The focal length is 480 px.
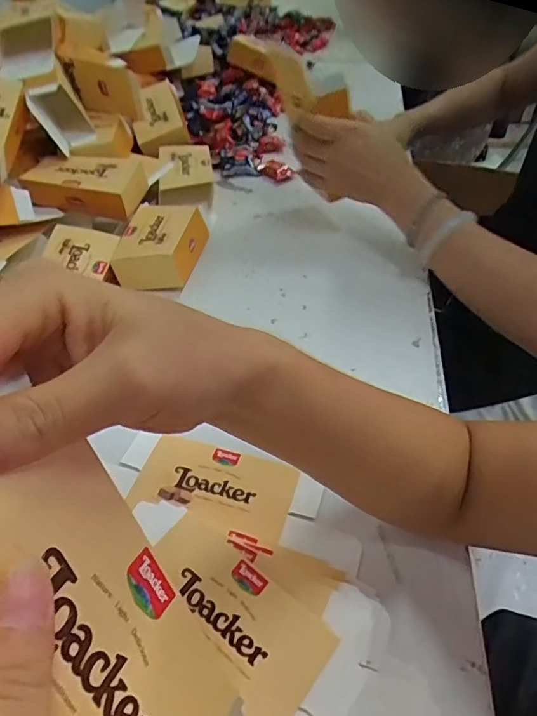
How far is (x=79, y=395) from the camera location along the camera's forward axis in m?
0.13

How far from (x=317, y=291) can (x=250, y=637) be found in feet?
1.15

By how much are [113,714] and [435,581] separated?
239mm

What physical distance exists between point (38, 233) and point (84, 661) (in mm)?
522

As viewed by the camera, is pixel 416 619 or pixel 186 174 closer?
pixel 416 619

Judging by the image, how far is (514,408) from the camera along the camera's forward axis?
2.198ft

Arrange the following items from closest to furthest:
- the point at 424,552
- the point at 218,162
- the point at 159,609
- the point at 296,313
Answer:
1. the point at 159,609
2. the point at 424,552
3. the point at 296,313
4. the point at 218,162

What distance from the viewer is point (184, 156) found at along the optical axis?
0.68 meters

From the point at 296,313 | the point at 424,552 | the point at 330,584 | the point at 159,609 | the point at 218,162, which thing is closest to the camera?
the point at 159,609

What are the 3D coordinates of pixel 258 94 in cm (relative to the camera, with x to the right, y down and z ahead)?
(-2.0, -49.2, 90.7)

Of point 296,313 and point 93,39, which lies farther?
point 93,39

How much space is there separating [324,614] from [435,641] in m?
0.08

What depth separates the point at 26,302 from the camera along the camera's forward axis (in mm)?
132

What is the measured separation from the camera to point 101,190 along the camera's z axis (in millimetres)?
545

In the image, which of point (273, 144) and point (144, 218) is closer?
point (144, 218)

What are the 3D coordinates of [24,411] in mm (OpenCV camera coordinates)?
(-62, 14, 124)

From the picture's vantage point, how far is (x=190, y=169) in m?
0.66

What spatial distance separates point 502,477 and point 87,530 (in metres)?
0.23

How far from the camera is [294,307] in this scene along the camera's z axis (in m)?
0.51

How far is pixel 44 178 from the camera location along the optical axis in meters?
0.56

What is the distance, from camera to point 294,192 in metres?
0.70

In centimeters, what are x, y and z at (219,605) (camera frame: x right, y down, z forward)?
(-2.8, 14.1, 27.6)

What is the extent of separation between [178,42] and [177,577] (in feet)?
2.87
